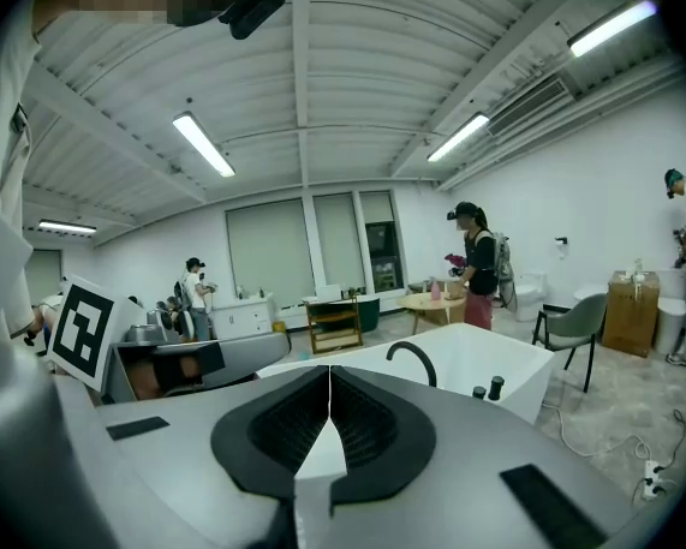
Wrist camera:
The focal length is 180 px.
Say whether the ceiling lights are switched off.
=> No, they are on.
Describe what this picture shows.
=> A wide-angle view past a gripper shows a bright white room with a bathtub, tables, chairs, toilets and several people, some wearing headgear and backpacks.
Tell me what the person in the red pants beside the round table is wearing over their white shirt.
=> The person by the round table is wearing a dark shirt, not a white one.
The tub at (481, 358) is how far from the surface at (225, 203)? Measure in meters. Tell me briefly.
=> ~4.15 m
